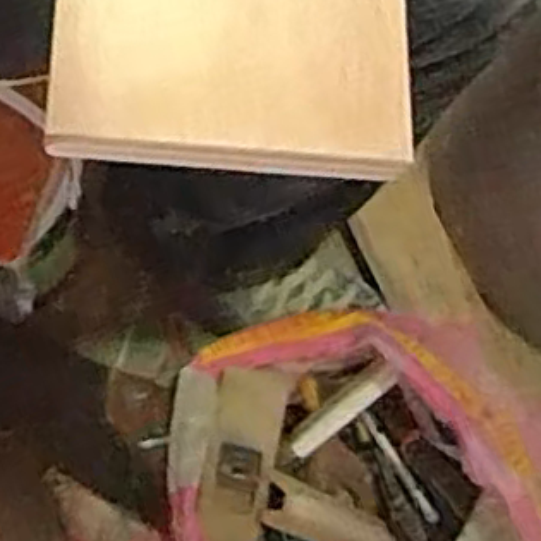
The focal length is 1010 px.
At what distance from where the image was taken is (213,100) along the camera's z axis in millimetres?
323

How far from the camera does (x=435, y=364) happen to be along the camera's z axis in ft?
2.229

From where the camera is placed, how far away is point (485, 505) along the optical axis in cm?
71.6

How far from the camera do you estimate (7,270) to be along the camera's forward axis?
2.198 ft

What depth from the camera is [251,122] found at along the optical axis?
32.5 cm

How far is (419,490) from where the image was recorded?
82.4 centimetres

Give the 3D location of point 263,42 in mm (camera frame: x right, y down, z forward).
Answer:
(-2, -77, 335)

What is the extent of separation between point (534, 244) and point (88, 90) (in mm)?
544

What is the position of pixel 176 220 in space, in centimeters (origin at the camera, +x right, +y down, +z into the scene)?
(-6.7, -3.5, 70.6)

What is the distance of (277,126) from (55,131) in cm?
7.1

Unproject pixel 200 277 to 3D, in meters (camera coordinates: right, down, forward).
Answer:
(-0.054, 0.005, 0.770)

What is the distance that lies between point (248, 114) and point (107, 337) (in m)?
0.549

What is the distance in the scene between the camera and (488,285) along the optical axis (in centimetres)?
89.0

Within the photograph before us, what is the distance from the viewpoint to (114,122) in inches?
12.24

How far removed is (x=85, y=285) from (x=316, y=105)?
61.8 centimetres

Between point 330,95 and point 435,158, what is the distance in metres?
0.575

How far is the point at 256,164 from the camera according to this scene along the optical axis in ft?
1.082
